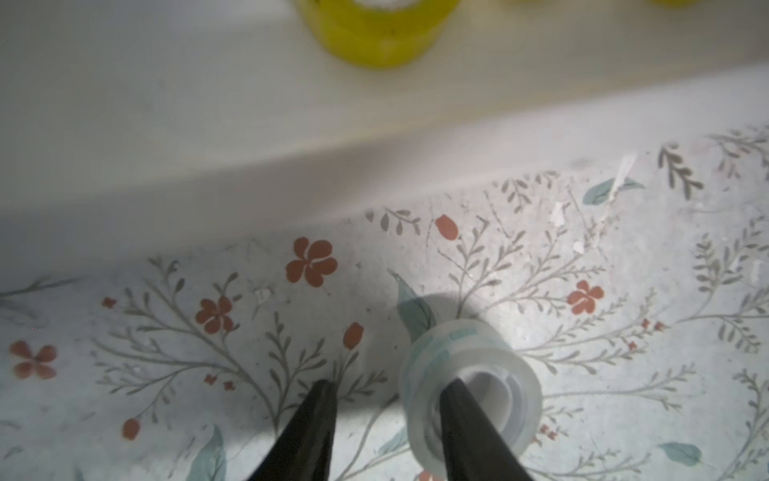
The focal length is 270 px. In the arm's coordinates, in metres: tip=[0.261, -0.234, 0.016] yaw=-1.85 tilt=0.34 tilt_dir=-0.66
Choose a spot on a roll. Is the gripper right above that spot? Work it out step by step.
Roll: pixel (460, 349)
Going straight down, the gripper lands at: (381, 380)
Gap right in the picture ≈ 0.023 m
Gap up in the picture ≈ 0.018 m
Picture right, in the arm's axes = (cos(yaw), sin(yaw)) = (cos(-1.85), sin(-1.85)) = (-0.276, -0.961)
Picture up, in the arm's axes = (-sin(yaw), cos(yaw)) = (0.961, -0.276)
Move = gap right × picture right + gap up × picture up = 0.023 × (-0.276, -0.961) + 0.018 × (0.961, -0.276) = (0.011, -0.027) m
Target = tip + move = (0.261, -0.234) + (0.011, -0.027) = (0.272, -0.261) m
Length of the move = √(0.011² + (-0.027)²) = 0.029 m
Lined up (within 0.02 m)? 0.029 ≥ 0.02, so no
